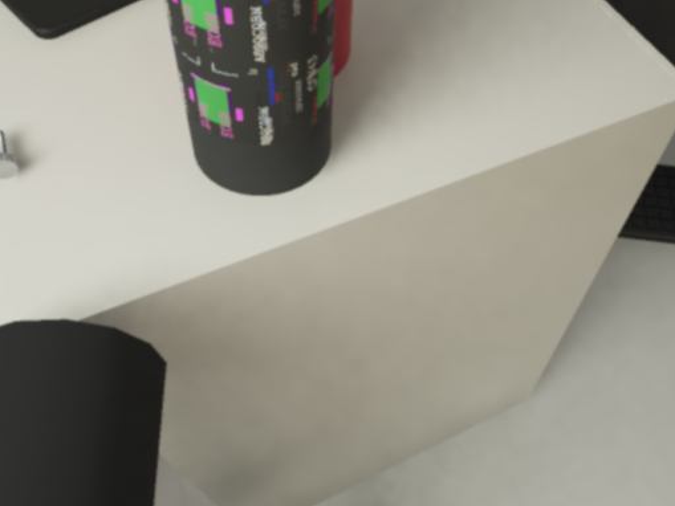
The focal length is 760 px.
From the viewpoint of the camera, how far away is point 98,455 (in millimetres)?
287

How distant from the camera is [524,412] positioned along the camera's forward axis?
832 millimetres

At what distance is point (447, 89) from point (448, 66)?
0.020m

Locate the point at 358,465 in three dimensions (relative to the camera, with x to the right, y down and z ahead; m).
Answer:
(0.021, 0.204, 0.736)

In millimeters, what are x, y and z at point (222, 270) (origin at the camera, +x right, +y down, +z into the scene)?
(-56, 9, 378)

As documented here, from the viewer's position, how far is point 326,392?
0.559 m

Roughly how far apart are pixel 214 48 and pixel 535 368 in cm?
54.5

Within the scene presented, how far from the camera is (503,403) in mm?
804

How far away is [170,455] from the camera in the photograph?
51.9 centimetres

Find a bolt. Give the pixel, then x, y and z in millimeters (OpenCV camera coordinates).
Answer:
[1, 159], at (-169, -47, 393)

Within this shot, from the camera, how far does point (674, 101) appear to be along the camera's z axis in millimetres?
452

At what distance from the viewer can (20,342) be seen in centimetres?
30.2

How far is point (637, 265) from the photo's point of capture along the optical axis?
0.947m

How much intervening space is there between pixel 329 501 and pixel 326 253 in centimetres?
44.3
